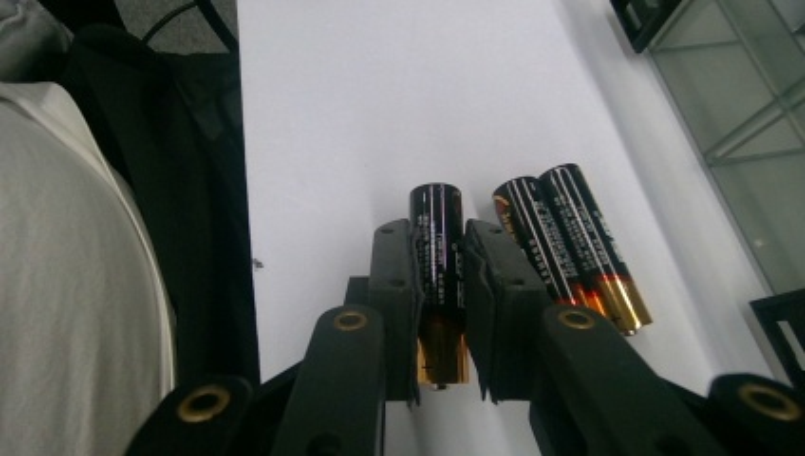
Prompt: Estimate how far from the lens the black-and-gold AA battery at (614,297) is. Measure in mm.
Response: 106 mm

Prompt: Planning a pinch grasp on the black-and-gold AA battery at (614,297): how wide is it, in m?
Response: 0.012 m

